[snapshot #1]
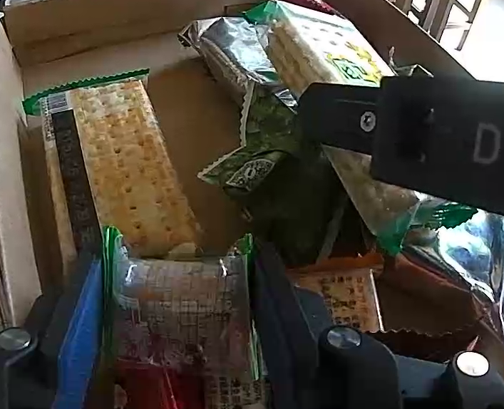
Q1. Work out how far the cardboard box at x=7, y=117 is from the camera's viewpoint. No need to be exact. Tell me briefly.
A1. Looks like 16 cm.

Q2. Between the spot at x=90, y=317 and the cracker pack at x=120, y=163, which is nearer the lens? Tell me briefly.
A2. Looks like the spot at x=90, y=317.

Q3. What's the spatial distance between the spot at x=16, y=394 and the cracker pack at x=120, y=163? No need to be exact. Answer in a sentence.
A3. My estimate is 11 cm.

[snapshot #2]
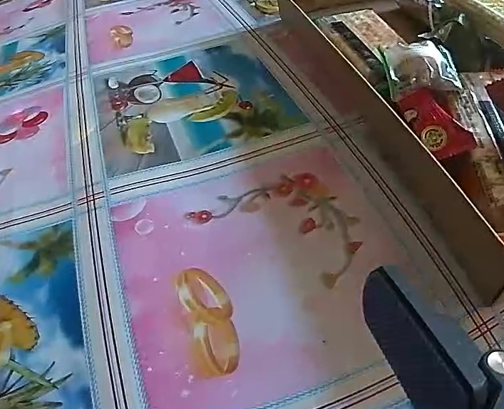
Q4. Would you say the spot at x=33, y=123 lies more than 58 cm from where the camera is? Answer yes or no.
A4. no

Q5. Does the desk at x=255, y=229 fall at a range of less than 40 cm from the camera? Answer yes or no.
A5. yes

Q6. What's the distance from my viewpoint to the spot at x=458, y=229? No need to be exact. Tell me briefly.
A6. About 18 cm.

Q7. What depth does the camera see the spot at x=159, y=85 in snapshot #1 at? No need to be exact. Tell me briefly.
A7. Depth: 21 cm.

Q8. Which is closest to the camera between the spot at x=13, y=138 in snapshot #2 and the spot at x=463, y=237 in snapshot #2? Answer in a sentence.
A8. The spot at x=463, y=237 in snapshot #2 is closer to the camera.

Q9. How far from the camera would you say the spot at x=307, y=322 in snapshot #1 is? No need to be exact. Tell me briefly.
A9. Roughly 9 cm from the viewpoint.

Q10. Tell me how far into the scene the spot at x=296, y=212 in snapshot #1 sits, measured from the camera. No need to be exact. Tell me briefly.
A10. Approximately 15 cm.

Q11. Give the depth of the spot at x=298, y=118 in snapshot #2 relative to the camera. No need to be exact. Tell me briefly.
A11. Estimated at 27 cm.

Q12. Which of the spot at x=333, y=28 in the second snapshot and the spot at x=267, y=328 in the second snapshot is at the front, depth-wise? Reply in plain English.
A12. The spot at x=267, y=328 in the second snapshot, by the look of it.

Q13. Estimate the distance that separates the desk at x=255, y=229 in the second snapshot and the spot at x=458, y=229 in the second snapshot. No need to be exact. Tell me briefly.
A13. About 10 cm apart.

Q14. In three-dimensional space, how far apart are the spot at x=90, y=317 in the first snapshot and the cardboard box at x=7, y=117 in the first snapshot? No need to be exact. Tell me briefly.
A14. Around 11 cm.

